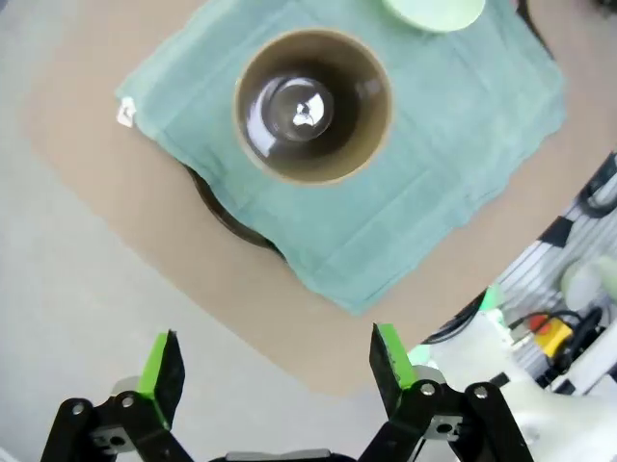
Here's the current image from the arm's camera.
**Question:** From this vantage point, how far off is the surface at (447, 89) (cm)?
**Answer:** 32.4

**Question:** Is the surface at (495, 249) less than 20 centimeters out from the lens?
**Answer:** no

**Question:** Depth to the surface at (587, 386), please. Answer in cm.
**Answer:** 66.5

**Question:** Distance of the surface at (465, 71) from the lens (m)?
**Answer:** 0.317

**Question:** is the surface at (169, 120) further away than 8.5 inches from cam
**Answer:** yes

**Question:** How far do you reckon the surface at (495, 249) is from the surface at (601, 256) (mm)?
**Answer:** 480

